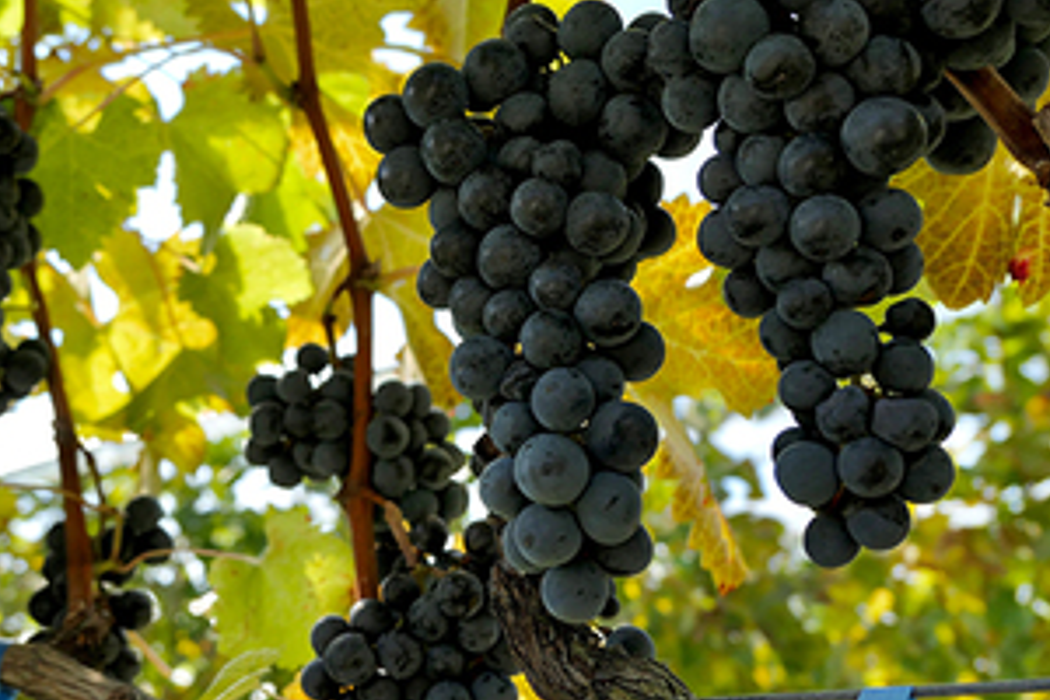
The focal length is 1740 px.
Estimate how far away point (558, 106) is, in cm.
49.1
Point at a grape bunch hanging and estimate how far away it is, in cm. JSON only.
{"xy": [547, 274], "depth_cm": 47.4}
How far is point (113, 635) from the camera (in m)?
0.770
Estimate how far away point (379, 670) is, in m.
0.616
